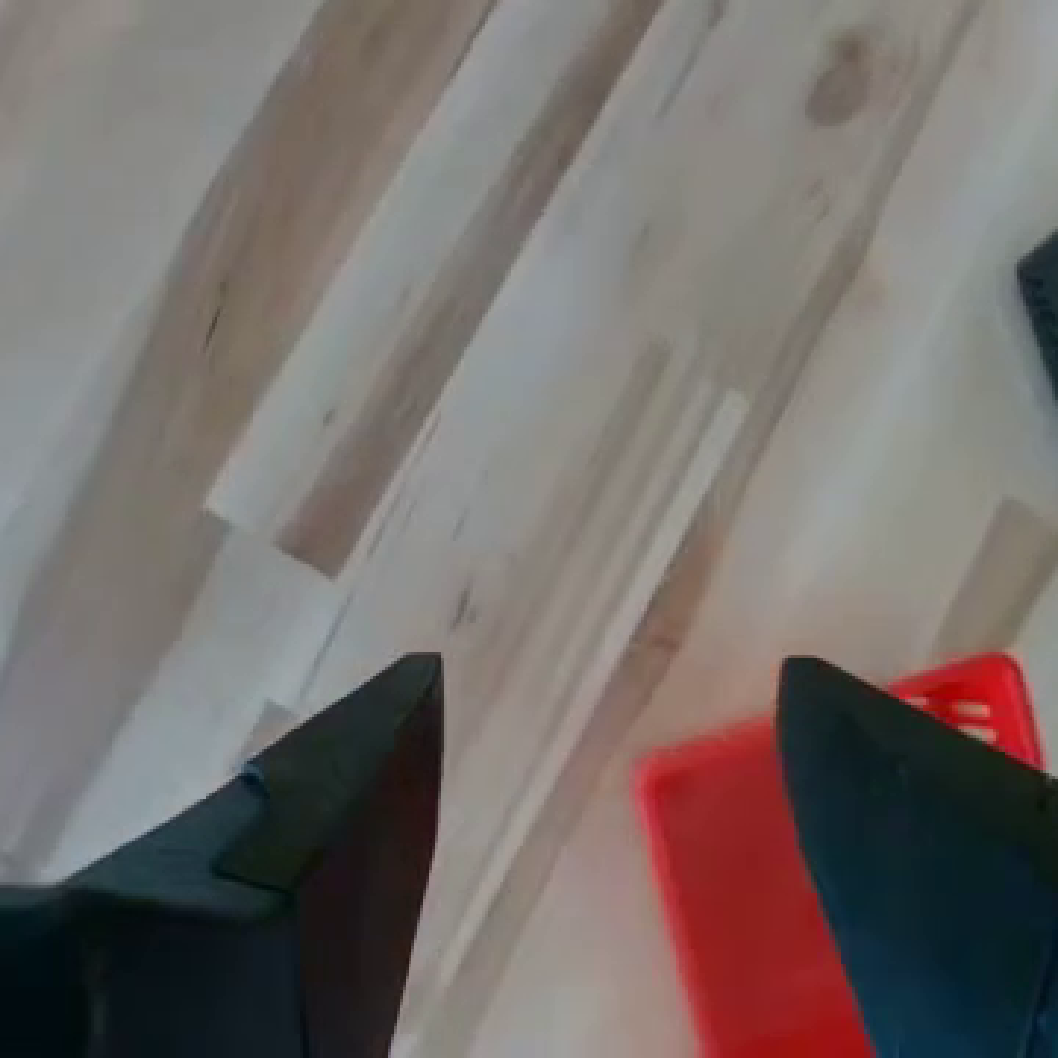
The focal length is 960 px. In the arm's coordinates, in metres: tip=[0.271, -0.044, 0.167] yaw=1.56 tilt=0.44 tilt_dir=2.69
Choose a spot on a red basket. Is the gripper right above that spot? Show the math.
Red basket: at (759, 965)
Spot straight below the gripper: (459, 627)
Offset right in the image ≈ 0.097 m
Offset up in the image ≈ -0.112 m
Image right, in the arm's axes = (cos(yaw), sin(yaw)) = (cos(1.56), sin(1.56)) = (0.011, 1.000)
Image up, in the arm's axes = (-sin(yaw), cos(yaw)) = (-1.000, 0.011)
Move = offset right × image right + offset up × image up = 0.097 × (0.011, 1.000) + (-0.112) × (-1.000, 0.011) = (0.113, 0.096) m
Goal = tip + move = (0.271, -0.044) + (0.113, 0.096) = (0.384, 0.052) m
Length of the move = √(0.113² + 0.096²) = 0.148 m
Lined up (within 0.02 m)? 0.148 ≥ 0.02, so no
